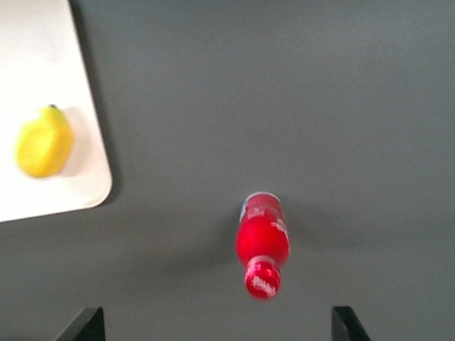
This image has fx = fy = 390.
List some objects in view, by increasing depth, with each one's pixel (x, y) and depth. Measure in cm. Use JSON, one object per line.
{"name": "red bottle", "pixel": [262, 241], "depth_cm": 31.3}
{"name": "yellow pear", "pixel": [44, 143], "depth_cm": 41.8}

